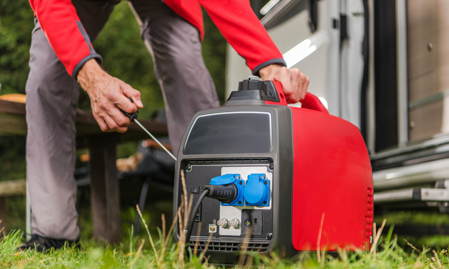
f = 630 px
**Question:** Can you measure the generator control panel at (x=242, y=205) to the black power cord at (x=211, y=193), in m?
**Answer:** Close to 0.09 m.

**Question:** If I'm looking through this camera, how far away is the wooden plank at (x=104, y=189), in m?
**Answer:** Estimated at 2.65 m.

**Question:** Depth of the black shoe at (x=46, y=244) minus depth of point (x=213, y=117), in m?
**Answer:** The black shoe at (x=46, y=244) is 0.32 m farther back.

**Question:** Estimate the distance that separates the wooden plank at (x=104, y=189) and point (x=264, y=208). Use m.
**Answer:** I get 1.26 m.

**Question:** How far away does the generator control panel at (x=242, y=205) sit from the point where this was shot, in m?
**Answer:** About 1.56 m from the camera.

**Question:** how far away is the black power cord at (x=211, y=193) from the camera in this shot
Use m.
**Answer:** 1.53 m, roughly.

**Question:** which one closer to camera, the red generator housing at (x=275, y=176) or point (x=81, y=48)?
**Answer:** The red generator housing at (x=275, y=176) is in front.

